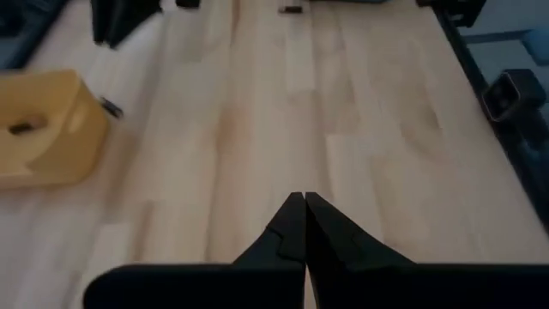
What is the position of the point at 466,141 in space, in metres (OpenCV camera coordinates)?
(0.222, -0.019, 0.322)

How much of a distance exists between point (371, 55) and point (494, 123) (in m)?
0.183

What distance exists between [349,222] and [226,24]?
19.70 inches

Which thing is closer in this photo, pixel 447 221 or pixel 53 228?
pixel 447 221

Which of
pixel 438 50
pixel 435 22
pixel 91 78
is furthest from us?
pixel 91 78

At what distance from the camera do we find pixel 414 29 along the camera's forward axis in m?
0.428

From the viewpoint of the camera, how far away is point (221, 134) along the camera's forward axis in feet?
1.212

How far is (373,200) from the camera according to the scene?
0.982 feet

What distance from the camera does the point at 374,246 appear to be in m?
0.064

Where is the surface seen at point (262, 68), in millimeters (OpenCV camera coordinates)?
(-22, -136, 426)

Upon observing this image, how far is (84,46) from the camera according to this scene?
513mm

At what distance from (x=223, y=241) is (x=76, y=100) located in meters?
0.247

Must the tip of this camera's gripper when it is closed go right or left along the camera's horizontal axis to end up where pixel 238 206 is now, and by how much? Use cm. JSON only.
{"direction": "left", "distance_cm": 5.4}

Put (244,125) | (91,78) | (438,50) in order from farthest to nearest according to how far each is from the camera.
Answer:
(91,78) > (438,50) > (244,125)

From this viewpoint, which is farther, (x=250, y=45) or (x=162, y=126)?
(x=250, y=45)

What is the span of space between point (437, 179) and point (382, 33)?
0.256 meters

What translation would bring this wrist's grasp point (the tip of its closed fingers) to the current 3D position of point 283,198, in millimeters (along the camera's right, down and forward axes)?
(-2, 28, 203)

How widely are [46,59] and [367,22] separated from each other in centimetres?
57.5

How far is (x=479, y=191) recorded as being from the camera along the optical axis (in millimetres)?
290

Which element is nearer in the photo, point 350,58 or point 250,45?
point 350,58

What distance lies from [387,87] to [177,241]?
328 millimetres

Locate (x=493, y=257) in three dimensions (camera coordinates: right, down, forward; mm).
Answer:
(203, 94, 258)

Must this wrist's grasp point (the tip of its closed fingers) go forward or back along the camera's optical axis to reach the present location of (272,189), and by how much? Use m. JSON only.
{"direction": "forward", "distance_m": 0.211}

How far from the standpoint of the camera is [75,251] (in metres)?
0.309

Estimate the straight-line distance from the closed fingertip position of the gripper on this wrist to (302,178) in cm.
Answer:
21.4

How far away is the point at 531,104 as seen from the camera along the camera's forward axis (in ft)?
0.921

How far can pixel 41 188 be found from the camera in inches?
14.18
